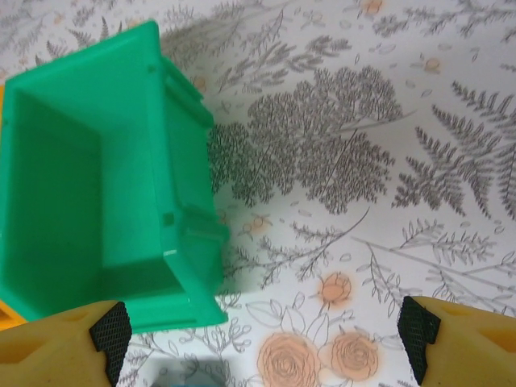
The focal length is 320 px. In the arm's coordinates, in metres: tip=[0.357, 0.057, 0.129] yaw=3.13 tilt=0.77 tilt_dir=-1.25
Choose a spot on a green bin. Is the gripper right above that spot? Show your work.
Green bin: pixel (72, 193)
Going straight down, the gripper lands at: (318, 295)
Offset right in the picture: about -0.175 m
Offset up in the picture: about 0.076 m
Picture right, in the arm's axes = (cos(yaw), sin(yaw)) = (cos(3.13), sin(3.13)) = (-1.000, 0.012)
Picture up, in the arm's axes = (-sin(yaw), cos(yaw)) = (-0.012, -1.000)
Move = offset right * picture right + offset up * picture up = -0.175 * (-1.000, 0.012) + 0.076 * (-0.012, -1.000) = (0.174, -0.078) m
Goal = tip + move = (0.357, 0.057) + (0.174, -0.078) = (0.531, -0.021) m
Length of the move = sqrt(0.174^2 + (-0.078)^2) = 0.191 m
Lined up (within 0.02 m)? 0.191 >= 0.02, so no
